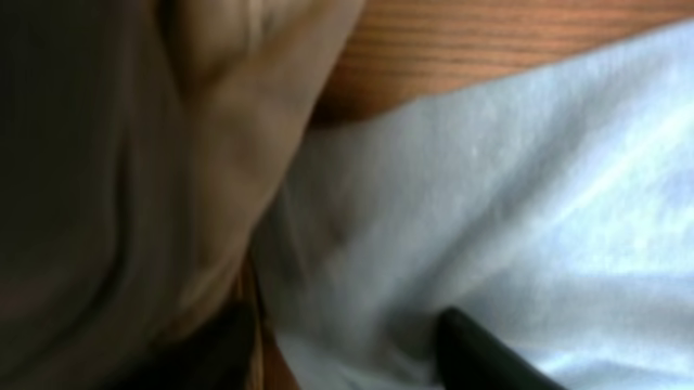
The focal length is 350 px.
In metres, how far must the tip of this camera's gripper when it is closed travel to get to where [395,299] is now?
0.015

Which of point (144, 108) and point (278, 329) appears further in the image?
point (278, 329)

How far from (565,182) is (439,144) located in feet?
0.107

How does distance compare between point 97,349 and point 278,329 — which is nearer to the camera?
point 97,349

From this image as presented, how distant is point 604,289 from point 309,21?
0.103 m

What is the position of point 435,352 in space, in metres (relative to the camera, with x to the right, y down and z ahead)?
(0.024, 0.044, 0.098)

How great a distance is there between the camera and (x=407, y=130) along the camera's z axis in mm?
91

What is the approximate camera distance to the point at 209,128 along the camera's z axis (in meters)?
0.087

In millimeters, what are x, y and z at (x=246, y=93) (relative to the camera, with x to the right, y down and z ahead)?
(-25, -25, 87)

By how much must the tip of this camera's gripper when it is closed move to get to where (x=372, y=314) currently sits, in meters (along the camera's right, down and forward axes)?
(0.008, 0.000, 0.004)

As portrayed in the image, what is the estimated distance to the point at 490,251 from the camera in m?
0.092

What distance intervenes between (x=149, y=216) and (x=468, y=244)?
8.1 centimetres

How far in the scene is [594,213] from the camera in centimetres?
8.9

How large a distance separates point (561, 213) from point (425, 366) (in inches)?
2.22

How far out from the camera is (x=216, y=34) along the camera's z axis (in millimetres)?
82

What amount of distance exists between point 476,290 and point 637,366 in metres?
0.048

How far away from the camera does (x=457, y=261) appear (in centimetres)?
9.4

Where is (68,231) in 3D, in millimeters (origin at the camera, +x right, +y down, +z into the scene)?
(-64, 8, 79)

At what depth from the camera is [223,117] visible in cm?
8.7

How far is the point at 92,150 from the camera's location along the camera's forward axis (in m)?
0.078

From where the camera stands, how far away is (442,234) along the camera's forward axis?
0.304 feet

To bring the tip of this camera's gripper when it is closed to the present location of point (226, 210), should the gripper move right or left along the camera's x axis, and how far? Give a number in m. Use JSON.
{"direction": "left", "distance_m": 0.031}

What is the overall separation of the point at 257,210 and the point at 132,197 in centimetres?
3.0
